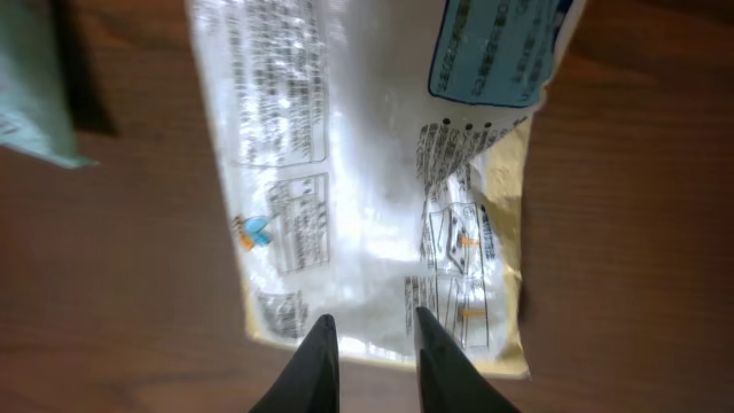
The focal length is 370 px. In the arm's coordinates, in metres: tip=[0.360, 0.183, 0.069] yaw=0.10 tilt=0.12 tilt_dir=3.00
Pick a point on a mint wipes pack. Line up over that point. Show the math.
Mint wipes pack: at (37, 130)
Where the gripper would land: (384, 214)
Offset right in the picture ≈ -0.128 m
Offset up in the picture ≈ 0.041 m
Picture right, in the arm's axes = (cos(yaw), sin(yaw)) = (cos(0.10), sin(0.10)) = (0.995, 0.100)
Picture up, in the arm's axes = (-sin(yaw), cos(yaw)) = (-0.100, 0.995)
Move = offset right * picture right + offset up * picture up = -0.128 * (0.995, 0.100) + 0.041 * (-0.100, 0.995) = (-0.131, 0.028) m
New position = tip + move = (0.360, 0.183) + (-0.131, 0.028) = (0.229, 0.211) m
Distance to move = sqrt((-0.131)^2 + 0.028^2) = 0.134 m
Lined up to begin with (within 0.02 m)? 0.134 >= 0.02, so no
